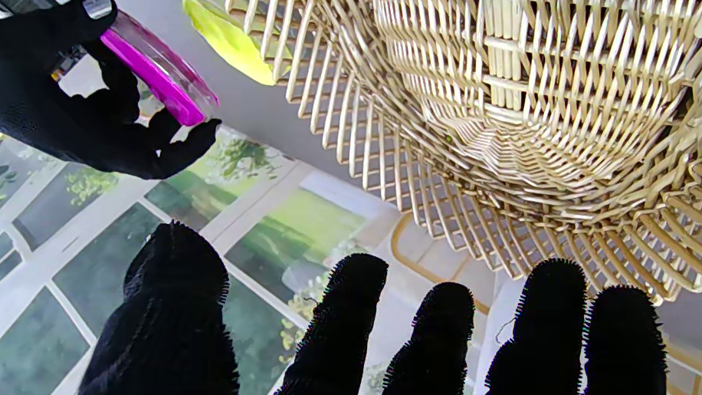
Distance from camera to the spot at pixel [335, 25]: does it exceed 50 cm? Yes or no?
no
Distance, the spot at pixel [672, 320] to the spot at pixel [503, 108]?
about 30.0 cm
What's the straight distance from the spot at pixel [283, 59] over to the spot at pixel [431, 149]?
about 12.8 cm
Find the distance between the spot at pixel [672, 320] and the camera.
about 36.5 cm
